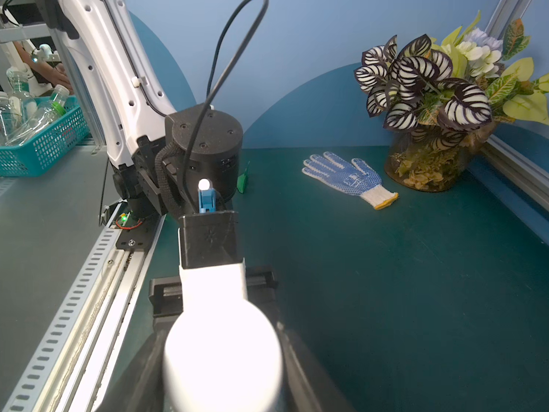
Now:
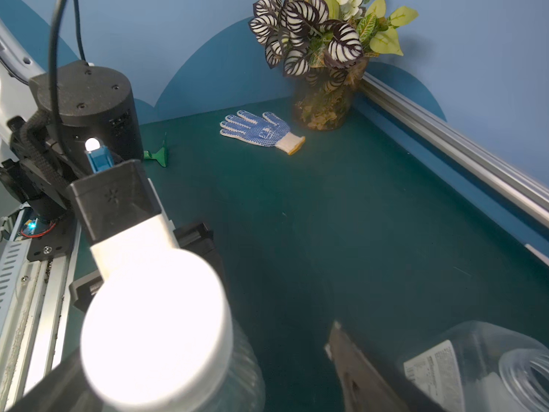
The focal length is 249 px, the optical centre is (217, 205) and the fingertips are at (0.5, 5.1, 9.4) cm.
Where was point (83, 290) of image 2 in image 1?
[159, 289]
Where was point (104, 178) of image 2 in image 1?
[207, 219]
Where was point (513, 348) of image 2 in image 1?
out of view
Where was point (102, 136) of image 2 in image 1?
[210, 170]
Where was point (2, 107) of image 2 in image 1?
[137, 128]
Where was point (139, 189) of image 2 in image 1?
[231, 236]
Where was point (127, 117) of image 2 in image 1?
[234, 158]
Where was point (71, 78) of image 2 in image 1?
[196, 119]
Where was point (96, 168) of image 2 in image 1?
[202, 204]
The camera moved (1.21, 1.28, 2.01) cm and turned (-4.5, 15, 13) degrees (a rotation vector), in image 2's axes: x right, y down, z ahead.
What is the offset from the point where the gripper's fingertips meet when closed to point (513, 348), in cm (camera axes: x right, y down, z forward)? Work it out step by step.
Match in image 1: out of view, so can't triangulate
Depth ≈ 18.1 cm
Right of the camera ≈ 21.6 cm
Down from the camera ≈ 9.8 cm
Offset = (right, down, depth) − fingertips = (21.6, 9.8, 18.1) − (0.5, 5.1, 9.4) = (21.1, 4.7, 8.7) cm
Would closing now pinch that exact spot? no
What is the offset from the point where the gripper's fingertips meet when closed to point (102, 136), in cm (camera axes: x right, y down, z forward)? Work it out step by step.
Match in image 1: (210, 170)
Lens distortion: small
Without the rotation = (210, 170) rotated by (4.5, -15, -13) degrees = (132, 158)
Parallax in x = 132 − 102 = 30 px
Pixels from centre = 132 − 217 = -85 px
Depth = (focal length × move right − pixels from centre × move ahead) / parallax = (249 × 1.21 − (-85) × 2.01) / 30 = (301.29 − (-170.85)) / 30 = 472.14 / 30 = 15.7 cm
Right of the camera ≈ -7.3 cm
Down from the camera ≈ -4.1 cm
Offset = (right, down, depth) − fingertips = (-7.3, -4.1, 15.7) − (0.5, 5.1, 9.4) = (-7.8, -9.2, 6.3) cm
Would closing now pinch that exact spot? no
